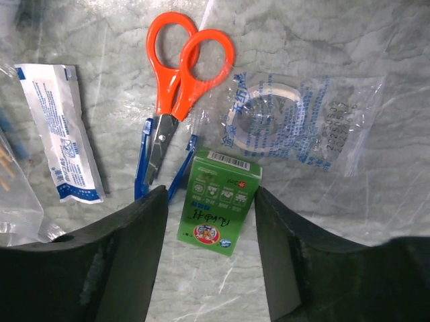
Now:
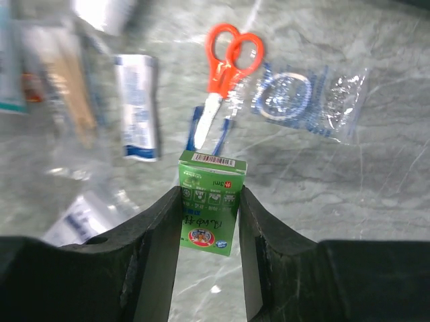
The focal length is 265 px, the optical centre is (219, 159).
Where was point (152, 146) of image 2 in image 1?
[94, 184]
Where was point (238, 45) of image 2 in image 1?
[196, 45]
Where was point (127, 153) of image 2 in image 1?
[62, 194]
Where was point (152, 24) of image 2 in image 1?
[62, 15]
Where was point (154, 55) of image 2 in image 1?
[74, 62]
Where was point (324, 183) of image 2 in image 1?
[320, 217]
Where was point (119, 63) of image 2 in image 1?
[24, 76]
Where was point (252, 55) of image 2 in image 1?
[218, 59]
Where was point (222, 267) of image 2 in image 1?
[202, 305]
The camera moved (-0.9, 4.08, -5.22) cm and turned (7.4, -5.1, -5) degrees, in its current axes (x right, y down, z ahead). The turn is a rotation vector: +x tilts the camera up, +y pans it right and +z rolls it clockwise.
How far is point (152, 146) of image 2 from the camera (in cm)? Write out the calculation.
Same point in image 1: (94, 184)
Lens distortion: small
Corrected for the turn = (94, 184) rotated by (-7.4, 5.1, 5) degrees = (117, 208)
Disparity in y = 208 - 146 = 62 px
Pixels from centre = 208 - 159 = 49 px
Depth = (focal length * move down - pixels from centre * move ahead) / disparity = (265 * 4.08 - 49 * (-5.22)) / 62 = (1081.2 - (-255.78)) / 62 = 1336.98 / 62 = 21.6 cm
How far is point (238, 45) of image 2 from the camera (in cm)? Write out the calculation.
Same point in image 1: (196, 45)
Lens distortion: small
Corrected for the turn = (196, 45) rotated by (-7.4, 5.1, 5) degrees = (228, 83)
Disparity in y = 83 - 45 = 38 px
Pixels from centre = 83 - 159 = -76 px
Depth = (focal length * move down - pixels from centre * move ahead) / disparity = (265 * 4.08 - (-76) * (-5.22)) / 38 = (1081.2 - 396.72) / 38 = 684.48 / 38 = 18.0 cm
